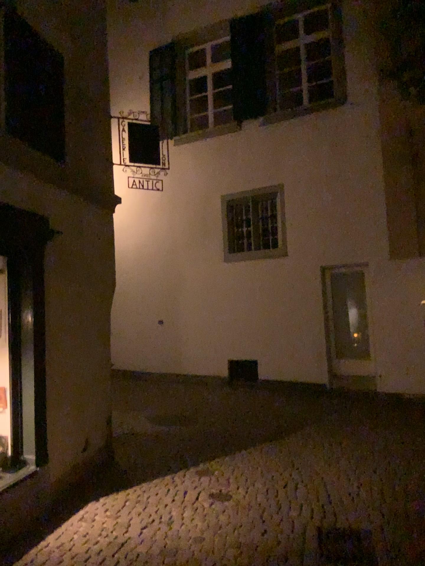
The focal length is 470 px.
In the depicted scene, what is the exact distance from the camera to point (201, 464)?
15.7 feet

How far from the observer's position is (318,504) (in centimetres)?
390

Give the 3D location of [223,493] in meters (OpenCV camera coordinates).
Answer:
(0.11, 1.90, 4.12)

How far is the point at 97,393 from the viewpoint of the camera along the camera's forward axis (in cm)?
492

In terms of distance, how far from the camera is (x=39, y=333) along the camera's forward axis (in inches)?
154

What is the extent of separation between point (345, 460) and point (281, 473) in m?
0.75

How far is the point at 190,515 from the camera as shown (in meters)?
3.72

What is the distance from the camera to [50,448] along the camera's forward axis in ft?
12.9

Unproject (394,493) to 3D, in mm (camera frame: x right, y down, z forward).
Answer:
(1587, 1883, 4086)

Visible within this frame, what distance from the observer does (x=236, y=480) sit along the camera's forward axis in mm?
4387

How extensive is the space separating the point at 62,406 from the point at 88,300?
1112mm

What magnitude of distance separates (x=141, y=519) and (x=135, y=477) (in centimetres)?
87

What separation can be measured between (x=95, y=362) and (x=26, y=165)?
211 centimetres

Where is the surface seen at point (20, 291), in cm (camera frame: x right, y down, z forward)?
(-156, 12, 381)

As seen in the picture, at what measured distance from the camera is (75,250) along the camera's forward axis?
4.59m

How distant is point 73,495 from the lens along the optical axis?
409 centimetres
